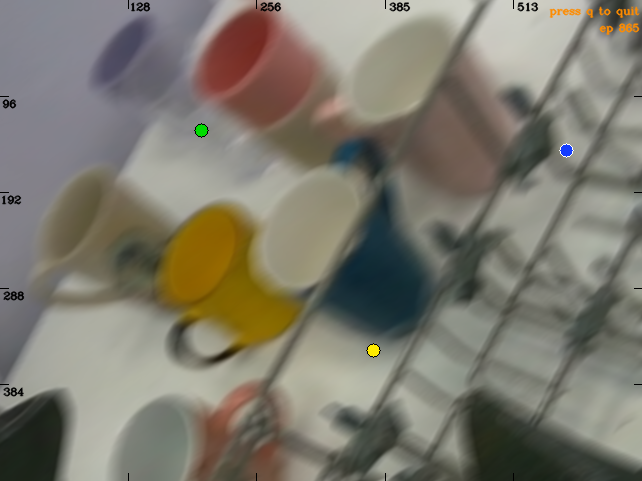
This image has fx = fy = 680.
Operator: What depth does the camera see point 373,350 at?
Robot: 18.8 inches
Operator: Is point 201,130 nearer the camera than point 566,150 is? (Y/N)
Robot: N
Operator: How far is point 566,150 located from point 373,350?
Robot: 7.3 inches
